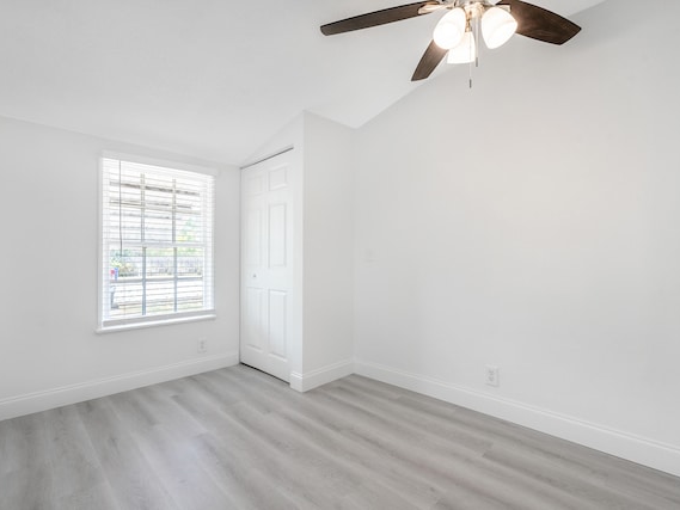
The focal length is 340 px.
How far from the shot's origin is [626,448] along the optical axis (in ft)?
6.72

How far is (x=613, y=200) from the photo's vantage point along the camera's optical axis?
2.13 metres

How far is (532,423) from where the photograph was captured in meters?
2.39

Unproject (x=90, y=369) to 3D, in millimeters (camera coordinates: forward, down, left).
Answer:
(2776, 968, 2113)

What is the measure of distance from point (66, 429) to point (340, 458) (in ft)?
6.30

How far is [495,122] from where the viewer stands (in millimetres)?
2618

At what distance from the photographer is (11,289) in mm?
2434

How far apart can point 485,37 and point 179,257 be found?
10.1 ft

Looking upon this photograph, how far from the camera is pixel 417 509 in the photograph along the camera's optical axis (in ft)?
5.25

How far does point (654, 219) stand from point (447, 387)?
5.92 feet

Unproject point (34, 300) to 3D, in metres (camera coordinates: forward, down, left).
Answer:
(2.52, 0.35, 2.36)

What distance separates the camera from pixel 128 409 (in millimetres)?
2601

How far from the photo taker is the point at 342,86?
2831mm

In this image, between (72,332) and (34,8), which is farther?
(72,332)

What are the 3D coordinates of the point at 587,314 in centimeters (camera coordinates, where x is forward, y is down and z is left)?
(221, 38, -159)

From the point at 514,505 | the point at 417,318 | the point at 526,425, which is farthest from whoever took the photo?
the point at 417,318

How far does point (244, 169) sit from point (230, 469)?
2913mm

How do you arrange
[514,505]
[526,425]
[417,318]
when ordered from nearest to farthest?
[514,505], [526,425], [417,318]

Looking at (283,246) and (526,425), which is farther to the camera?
(283,246)

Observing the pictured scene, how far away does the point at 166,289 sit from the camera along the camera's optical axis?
10.7 ft

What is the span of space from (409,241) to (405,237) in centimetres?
6

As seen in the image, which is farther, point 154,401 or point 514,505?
point 154,401

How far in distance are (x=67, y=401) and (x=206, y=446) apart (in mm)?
1455
